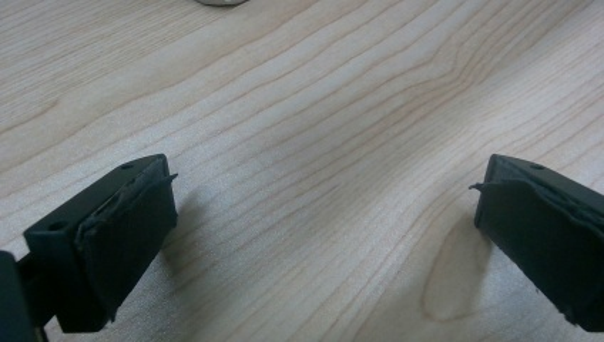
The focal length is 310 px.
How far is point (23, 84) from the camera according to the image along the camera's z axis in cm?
12.4

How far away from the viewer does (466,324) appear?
96mm

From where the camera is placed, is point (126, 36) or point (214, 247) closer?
point (214, 247)

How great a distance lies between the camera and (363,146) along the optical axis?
11.5cm

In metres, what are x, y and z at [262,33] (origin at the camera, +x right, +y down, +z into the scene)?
(-0.016, -0.059, 0.133)

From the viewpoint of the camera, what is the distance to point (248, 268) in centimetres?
10.1

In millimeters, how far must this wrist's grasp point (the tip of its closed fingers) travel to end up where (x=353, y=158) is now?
14

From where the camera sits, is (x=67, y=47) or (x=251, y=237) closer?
(x=251, y=237)

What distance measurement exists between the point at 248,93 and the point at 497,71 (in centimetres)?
10.3

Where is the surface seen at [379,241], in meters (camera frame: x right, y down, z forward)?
(0.027, 0.024, 0.104)

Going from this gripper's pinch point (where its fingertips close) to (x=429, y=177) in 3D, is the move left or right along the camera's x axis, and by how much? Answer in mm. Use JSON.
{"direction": "right", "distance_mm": 36}

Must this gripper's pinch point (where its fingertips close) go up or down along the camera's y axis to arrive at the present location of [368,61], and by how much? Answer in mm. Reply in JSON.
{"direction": "up", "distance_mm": 52}

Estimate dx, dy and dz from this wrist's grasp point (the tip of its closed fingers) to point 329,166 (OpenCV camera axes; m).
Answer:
(0.000, -0.008, 0.000)

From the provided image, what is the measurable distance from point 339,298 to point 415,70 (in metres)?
0.094

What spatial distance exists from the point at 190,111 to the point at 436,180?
0.317 feet

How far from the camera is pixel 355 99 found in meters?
0.122

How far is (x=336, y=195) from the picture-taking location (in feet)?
0.359

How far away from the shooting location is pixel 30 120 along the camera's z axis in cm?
11.7

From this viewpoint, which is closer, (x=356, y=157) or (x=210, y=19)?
(x=356, y=157)

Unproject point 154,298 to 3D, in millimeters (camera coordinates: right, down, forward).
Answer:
(-46, 41, 97)

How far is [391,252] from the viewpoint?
0.103 meters

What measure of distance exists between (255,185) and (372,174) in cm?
4.2

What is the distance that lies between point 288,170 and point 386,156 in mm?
37

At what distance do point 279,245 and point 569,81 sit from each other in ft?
0.436

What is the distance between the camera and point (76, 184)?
0.109 metres
